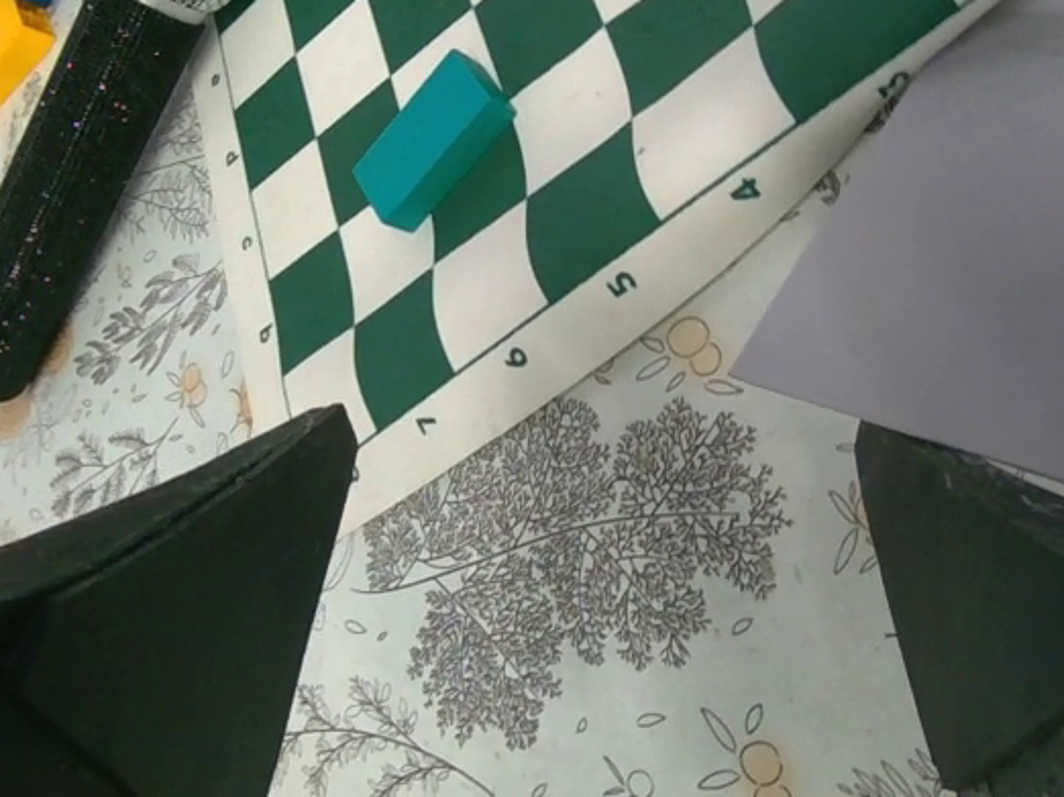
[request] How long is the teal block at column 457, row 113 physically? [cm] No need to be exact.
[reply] Approximately 5 cm
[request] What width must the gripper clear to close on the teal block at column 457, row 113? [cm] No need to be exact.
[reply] Approximately 3 cm
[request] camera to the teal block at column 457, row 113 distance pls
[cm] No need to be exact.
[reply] Approximately 25 cm
